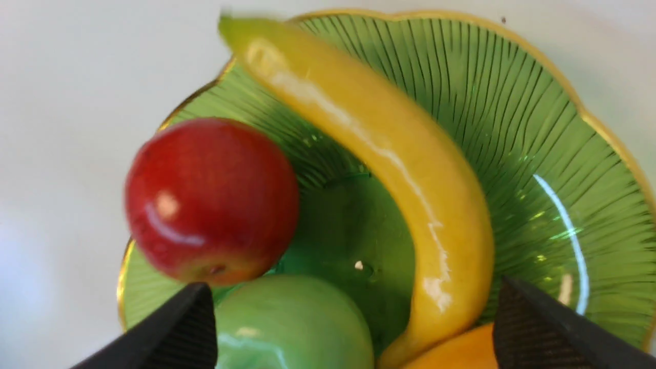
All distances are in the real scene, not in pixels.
**Question:** distance between the spot at pixel [122, 111] and the spot at pixel [132, 321]?
**Answer:** 14.0 cm

**Question:** Report the depth value at the spot at pixel [394, 40].
**Answer:** 21.1 cm

**Question:** Is it the case that the spot at pixel [132, 321] lies farther from the camera than the spot at pixel [432, 232]?
**Answer:** yes

**Question:** From the camera's viewpoint, is the spot at pixel [92, 61] closer in than the spot at pixel [561, 241]?
**Answer:** no

**Question:** How much distance separates the camera from the spot at pixel [397, 34]?
**Answer:** 20.9 cm

